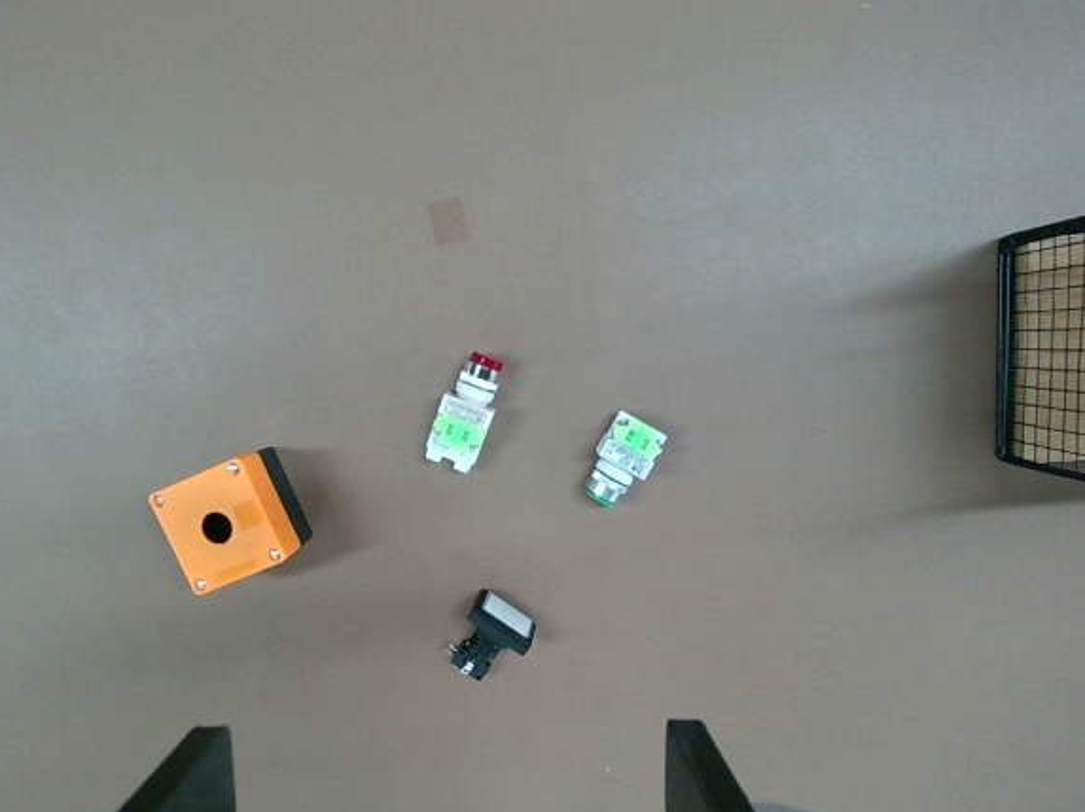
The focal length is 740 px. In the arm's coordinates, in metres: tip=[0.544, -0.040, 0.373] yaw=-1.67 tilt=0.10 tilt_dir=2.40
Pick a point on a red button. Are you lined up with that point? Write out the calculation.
Red button: at (468, 407)
Going straight down, the gripper lands at: (516, 461)
Offset right in the picture ≈ -0.032 m
Offset up in the picture ≈ 0.042 m
Picture right, in the arm's axes = (cos(yaw), sin(yaw)) = (cos(-1.67), sin(-1.67)) = (-0.099, -0.995)
Picture up, in the arm's axes = (-sin(yaw), cos(yaw)) = (0.995, -0.099)
Move = offset right × picture right + offset up × picture up = -0.032 × (-0.099, -0.995) + 0.042 × (0.995, -0.099) = (0.045, 0.028) m
Goal = tip + move = (0.544, -0.040) + (0.045, 0.028) = (0.589, -0.012) m
Length of the move = √(0.045² + 0.028²) = 0.053 m
Lined up (within 0.02 m)? 0.053 ≥ 0.02, so no
